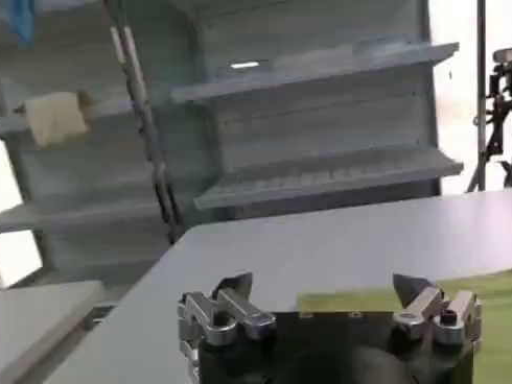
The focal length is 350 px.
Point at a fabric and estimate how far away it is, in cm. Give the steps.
Location: (54, 114)
Edge pixels: (48, 94), (63, 140)
Apparent size = sqrt((63 - 48)^2 + (140 - 94)^2) = 48 px
Physical size: about 15.2 cm
Depth = focal length * physical size / apparent size = 350 * 15.2 / 48 = 110.8 cm
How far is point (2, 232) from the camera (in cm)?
128.7
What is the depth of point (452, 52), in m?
1.015
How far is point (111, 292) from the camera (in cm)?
136.4
